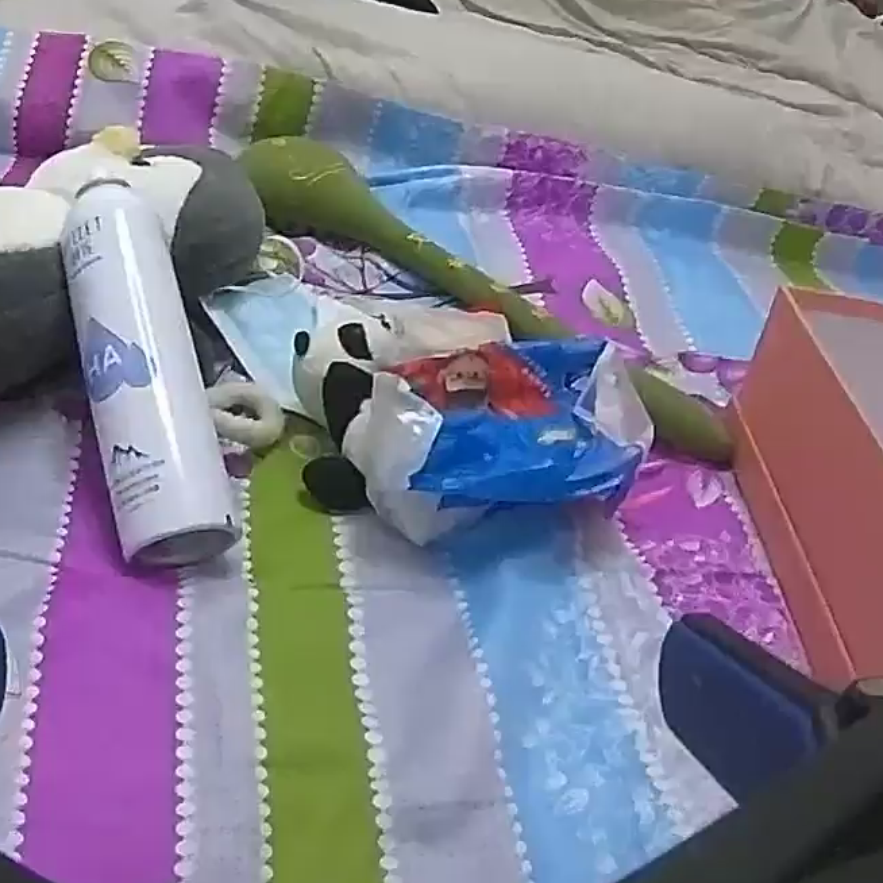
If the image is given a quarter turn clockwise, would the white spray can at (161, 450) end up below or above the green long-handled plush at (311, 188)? above
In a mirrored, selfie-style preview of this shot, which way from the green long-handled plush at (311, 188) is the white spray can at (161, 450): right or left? right
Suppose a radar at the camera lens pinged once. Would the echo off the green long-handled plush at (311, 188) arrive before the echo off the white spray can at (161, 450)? no
